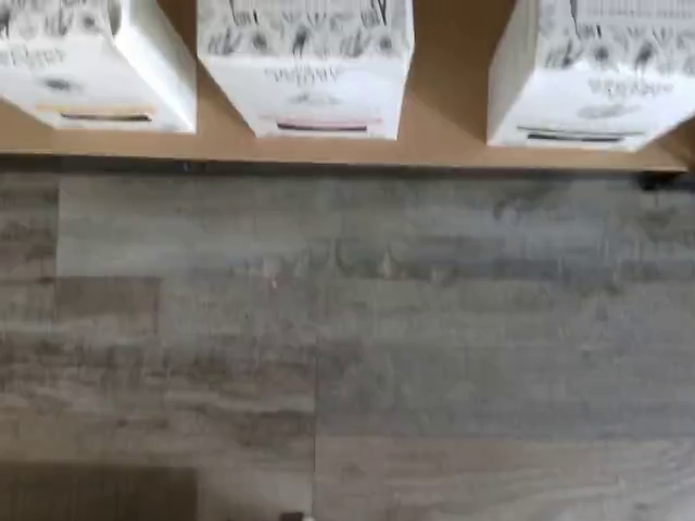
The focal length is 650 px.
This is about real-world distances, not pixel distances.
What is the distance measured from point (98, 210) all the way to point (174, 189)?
0.07m

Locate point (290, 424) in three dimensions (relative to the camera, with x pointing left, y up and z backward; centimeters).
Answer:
(6.2, -14.1, -60.6)

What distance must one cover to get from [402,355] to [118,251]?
0.933 feet

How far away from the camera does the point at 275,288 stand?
61.6cm

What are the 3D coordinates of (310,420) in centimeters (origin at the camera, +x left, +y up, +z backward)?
(4.3, -13.7, -60.6)

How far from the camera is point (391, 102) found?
449 millimetres

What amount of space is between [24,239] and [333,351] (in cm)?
31.1

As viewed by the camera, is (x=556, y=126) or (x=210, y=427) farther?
(x=210, y=427)

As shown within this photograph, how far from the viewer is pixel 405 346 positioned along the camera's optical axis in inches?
23.94

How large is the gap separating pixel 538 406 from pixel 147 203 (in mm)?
411

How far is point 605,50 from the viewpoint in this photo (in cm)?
36.2

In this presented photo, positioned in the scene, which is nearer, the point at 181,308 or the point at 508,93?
the point at 508,93

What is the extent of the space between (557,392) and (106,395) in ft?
1.37

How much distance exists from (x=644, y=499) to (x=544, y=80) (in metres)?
0.41

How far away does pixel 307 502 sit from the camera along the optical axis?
60.2 cm

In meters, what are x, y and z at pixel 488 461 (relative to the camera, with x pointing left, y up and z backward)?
(-0.120, -0.172, -0.599)

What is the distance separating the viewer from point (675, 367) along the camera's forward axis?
0.60m

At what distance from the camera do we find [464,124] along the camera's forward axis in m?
0.55

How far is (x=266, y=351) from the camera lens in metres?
0.61

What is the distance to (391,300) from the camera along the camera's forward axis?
0.61 metres
